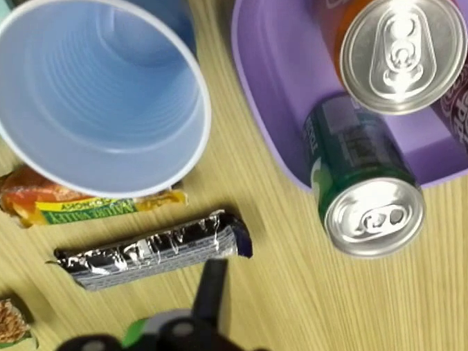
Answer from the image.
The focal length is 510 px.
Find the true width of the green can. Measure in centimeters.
5.0 cm
